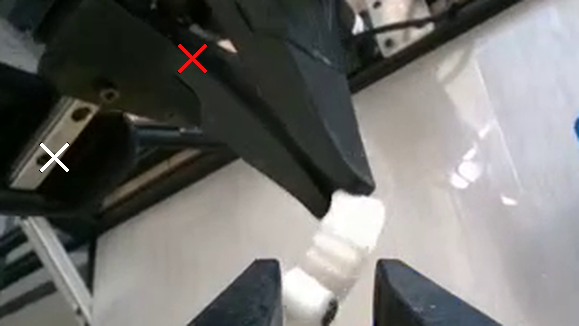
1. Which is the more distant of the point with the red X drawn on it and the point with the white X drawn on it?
The point with the white X drawn on it
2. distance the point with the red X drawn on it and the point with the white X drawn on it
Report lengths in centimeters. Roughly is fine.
7 centimetres
